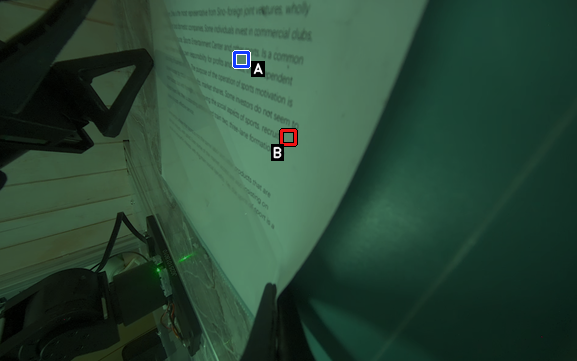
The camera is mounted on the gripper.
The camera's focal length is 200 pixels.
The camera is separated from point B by 0.073 m.
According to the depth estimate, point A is 0.082 m from the camera.
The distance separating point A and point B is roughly 0.038 m.
